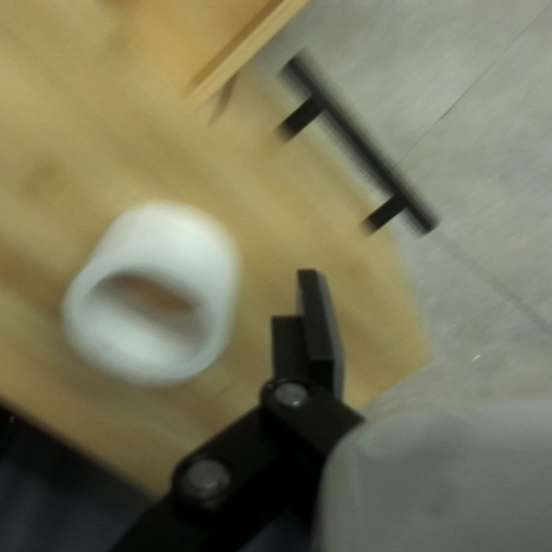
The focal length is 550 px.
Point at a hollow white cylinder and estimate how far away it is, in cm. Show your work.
Pixel: (149, 301)
Edge pixels: (109, 373), (212, 219)
Span in the image = √((212 − 109)² + (373 − 219)²) = 185 px
Actual span ≈ 8.1 cm
Distance from the camera = focal length × actual span ÷ span in the image = 550 × 8.1 ÷ 185 = 24.1 cm
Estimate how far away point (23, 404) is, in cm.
30.4
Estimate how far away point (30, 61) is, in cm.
20.8
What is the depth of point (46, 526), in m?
0.49
